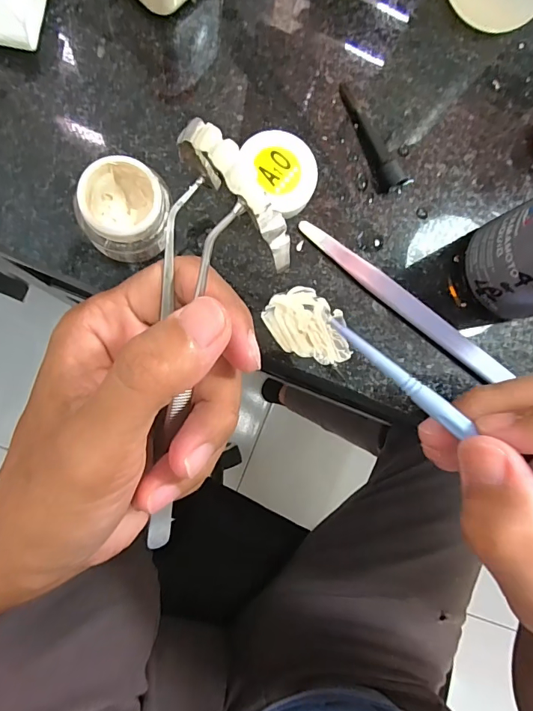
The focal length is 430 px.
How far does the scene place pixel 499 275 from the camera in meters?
0.162

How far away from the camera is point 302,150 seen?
0.553 ft

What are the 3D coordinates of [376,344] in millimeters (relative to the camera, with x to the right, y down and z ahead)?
(46, -5, 180)

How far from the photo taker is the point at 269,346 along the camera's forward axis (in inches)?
6.83

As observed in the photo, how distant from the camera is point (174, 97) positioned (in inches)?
6.79

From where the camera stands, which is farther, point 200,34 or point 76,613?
point 76,613

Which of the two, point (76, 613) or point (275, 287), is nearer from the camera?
point (275, 287)

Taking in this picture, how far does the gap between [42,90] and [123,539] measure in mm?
177

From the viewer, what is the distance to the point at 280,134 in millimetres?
168

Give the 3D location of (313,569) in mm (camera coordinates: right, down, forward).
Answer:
(48, 219, 445)

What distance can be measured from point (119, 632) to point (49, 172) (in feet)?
0.707

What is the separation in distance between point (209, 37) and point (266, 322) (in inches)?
4.66

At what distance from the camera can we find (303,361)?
17.6cm

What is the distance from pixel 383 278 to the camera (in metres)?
0.177

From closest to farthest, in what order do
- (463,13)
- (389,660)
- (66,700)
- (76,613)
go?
(66,700)
(463,13)
(76,613)
(389,660)

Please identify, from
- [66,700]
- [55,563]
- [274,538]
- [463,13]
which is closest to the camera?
[55,563]

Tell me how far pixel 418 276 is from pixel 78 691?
21.9 centimetres

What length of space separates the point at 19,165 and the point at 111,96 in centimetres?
4.4

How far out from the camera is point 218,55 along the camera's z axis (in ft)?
0.578

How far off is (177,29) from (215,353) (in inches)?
5.58

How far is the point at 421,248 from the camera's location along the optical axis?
0.184m

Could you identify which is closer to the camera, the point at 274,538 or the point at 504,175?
the point at 504,175

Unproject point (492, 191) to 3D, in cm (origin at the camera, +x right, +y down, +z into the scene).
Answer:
(10.0, -7.2, 19.1)
